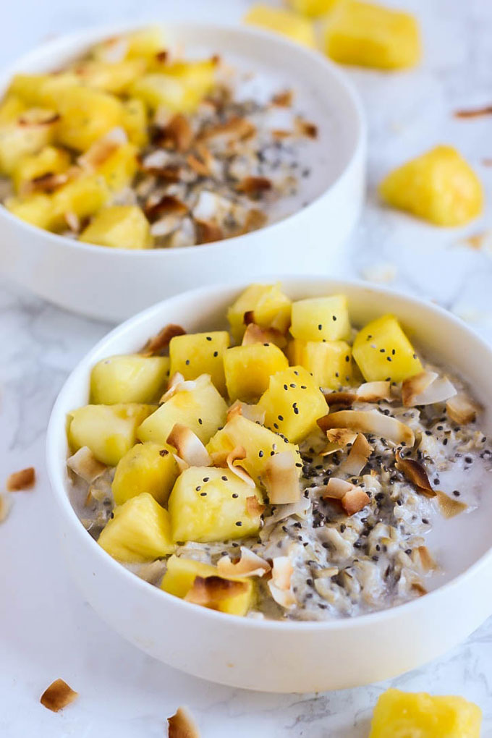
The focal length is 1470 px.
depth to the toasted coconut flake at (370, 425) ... 40.7cm
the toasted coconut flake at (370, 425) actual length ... 2.6cm
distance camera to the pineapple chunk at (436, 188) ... 52.2cm
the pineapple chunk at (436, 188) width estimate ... 3.6cm
